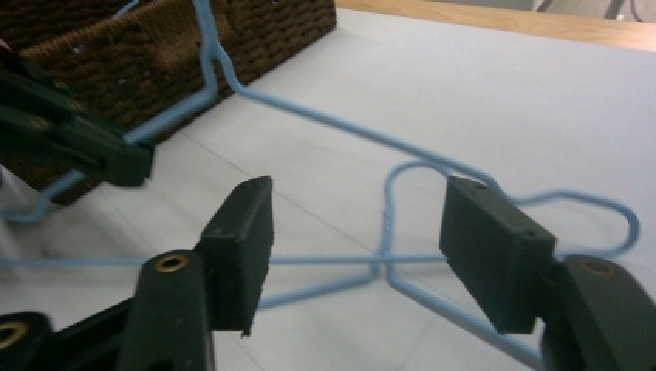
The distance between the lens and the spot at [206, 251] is 7.2 cm.
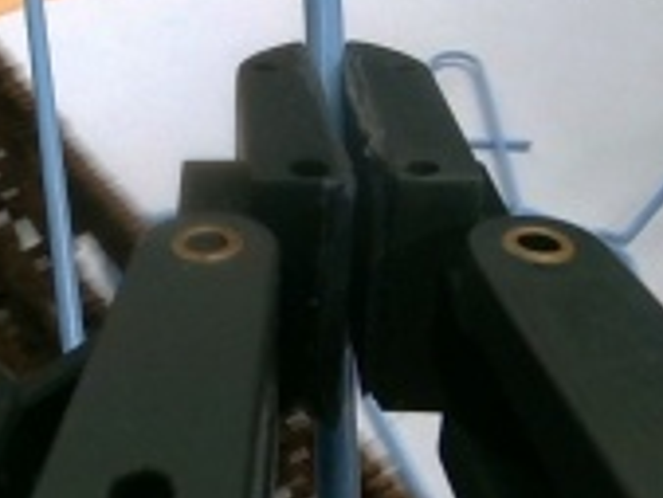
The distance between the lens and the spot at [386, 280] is 9.1 cm.
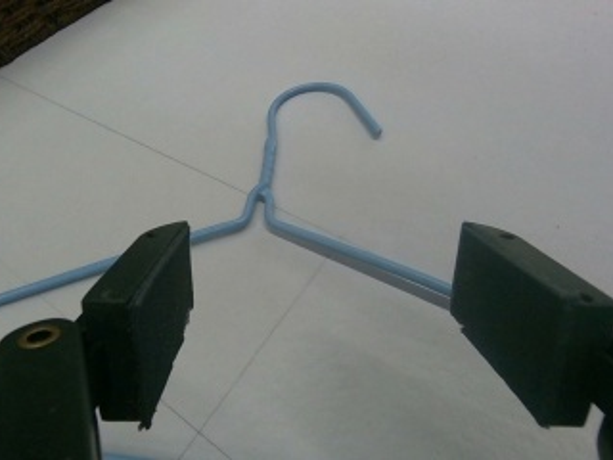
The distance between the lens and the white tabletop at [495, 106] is 21.7 cm.
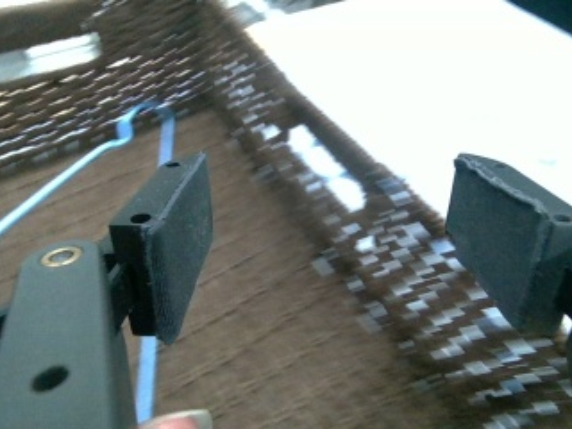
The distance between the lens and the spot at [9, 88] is 29.4 cm.
